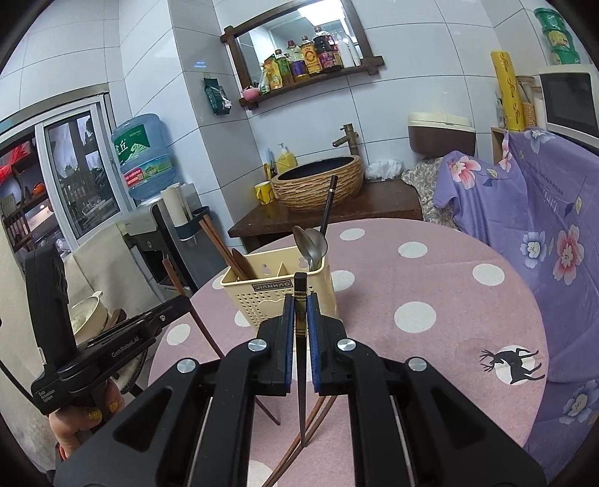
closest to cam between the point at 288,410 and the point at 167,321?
That would be the point at 167,321.
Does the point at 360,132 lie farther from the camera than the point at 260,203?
no
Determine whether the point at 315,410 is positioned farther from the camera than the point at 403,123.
no
